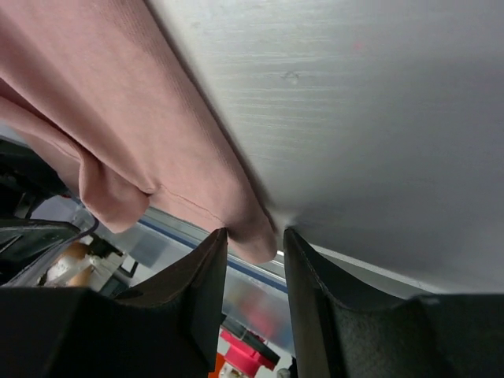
- the fabric at pixel (98, 94) left/right of gripper: left
- depth to the fabric at pixel (98, 94): 12.6cm
